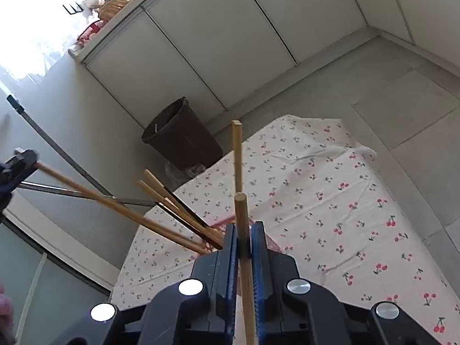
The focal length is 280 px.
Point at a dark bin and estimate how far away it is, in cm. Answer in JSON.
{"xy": [176, 132], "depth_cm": 109.4}
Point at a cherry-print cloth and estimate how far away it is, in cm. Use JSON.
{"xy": [319, 196], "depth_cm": 43.4}
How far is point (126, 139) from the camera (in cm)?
120.9
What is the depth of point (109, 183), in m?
0.979
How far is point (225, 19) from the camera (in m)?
1.100
